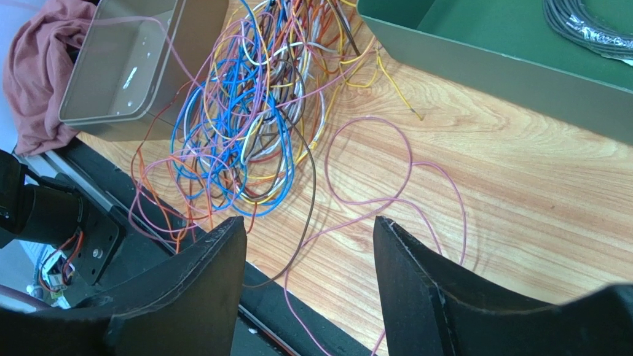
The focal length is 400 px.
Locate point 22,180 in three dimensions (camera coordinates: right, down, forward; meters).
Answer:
(-0.312, 0.002, 0.410)

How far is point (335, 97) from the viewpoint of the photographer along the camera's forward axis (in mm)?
327

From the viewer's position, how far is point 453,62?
245 millimetres

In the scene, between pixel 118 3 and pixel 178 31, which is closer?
pixel 178 31

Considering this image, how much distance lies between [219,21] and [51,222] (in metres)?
0.289

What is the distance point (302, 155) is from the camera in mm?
314

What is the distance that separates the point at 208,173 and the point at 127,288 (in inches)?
10.72

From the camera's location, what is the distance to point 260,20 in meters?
0.353

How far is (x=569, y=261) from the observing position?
0.689 ft

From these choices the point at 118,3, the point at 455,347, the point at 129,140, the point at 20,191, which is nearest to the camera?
the point at 455,347

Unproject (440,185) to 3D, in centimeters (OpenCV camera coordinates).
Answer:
(8.1, 0.5, 25.9)

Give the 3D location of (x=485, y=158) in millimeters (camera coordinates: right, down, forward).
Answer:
(106, -12, 250)

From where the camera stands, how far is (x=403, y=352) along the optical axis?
10.0 centimetres

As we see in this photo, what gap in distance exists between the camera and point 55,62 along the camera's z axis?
0.507m

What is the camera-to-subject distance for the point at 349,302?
0.878ft

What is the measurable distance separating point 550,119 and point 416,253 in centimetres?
18.2

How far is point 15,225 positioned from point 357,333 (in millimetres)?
362

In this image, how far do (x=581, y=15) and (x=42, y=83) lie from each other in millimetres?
629

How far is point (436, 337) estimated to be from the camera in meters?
0.073

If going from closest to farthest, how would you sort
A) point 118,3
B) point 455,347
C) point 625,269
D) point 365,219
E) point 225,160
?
1. point 455,347
2. point 625,269
3. point 365,219
4. point 225,160
5. point 118,3

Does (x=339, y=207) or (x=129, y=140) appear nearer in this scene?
(x=339, y=207)

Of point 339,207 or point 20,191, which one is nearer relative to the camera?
point 339,207

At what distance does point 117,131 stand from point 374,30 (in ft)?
1.057
